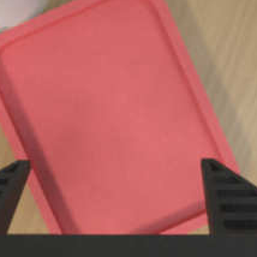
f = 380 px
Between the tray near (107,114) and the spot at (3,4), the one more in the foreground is the spot at (3,4).
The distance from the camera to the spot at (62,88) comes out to 25.0 centimetres.
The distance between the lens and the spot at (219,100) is 25.1 centimetres.
